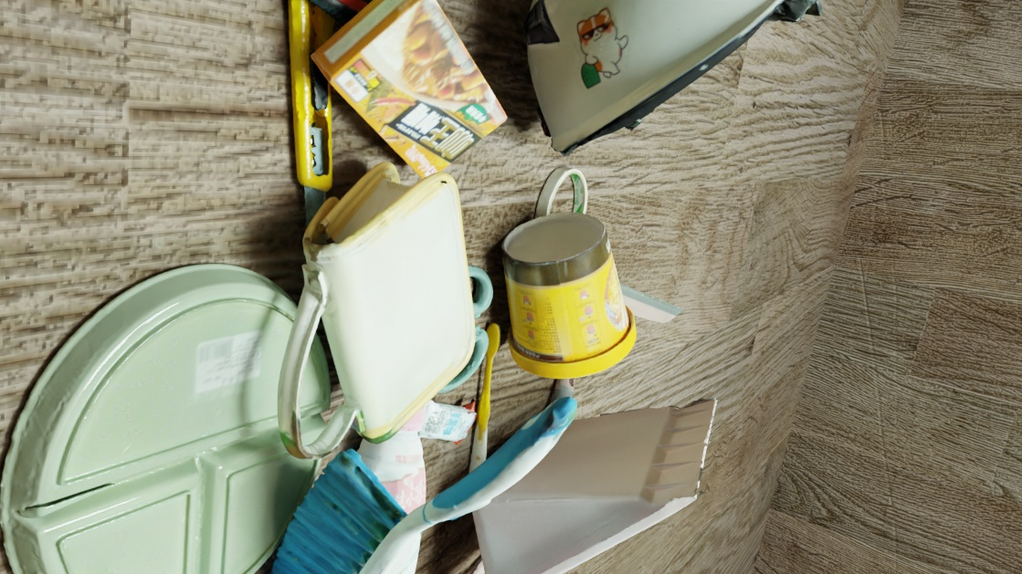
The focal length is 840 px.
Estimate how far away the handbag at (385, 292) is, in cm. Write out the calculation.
Endpoints: (381, 162), (331, 453)
Physical size ≈ 19.1 cm
Size in the image = √((381 - 331)² + (453 - 162)²) = 295 px
Distance = focal length × physical size / size in the image = 840 × 19.1 / 295 = 54.4 cm
